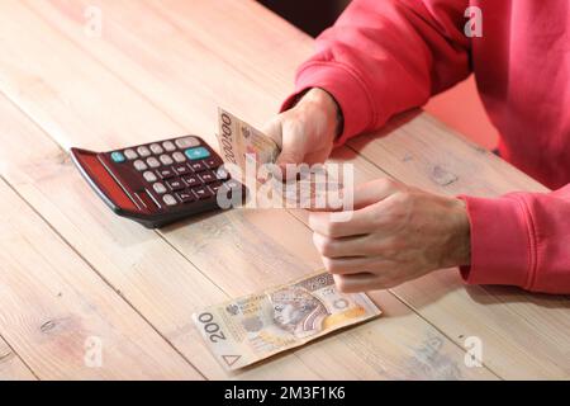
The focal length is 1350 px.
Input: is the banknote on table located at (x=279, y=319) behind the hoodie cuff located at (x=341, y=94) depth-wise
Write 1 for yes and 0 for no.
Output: 0
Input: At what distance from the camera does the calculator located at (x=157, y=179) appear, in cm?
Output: about 115.9 centimeters
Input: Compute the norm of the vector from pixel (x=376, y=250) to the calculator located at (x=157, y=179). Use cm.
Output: about 20.5 centimeters
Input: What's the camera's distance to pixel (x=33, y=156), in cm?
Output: about 120.6 centimeters
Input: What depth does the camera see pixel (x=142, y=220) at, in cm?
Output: about 112.5 centimeters
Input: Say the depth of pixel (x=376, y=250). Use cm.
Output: about 108.6 centimeters
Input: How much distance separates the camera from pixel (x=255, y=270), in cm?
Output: about 110.9 centimeters
